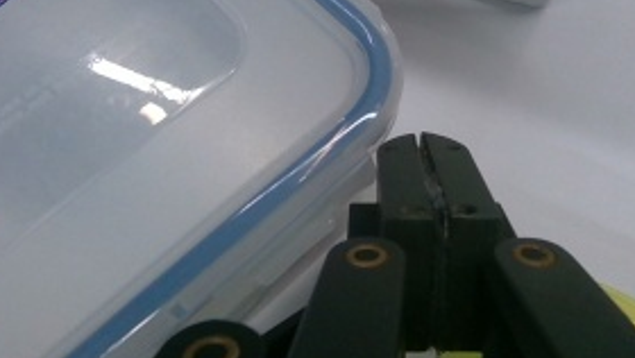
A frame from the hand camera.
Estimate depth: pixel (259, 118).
approx. 16.9 cm
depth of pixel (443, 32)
approx. 16.7 cm
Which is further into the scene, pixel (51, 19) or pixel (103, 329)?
pixel (51, 19)
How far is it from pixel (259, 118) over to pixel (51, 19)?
approx. 9.8 cm
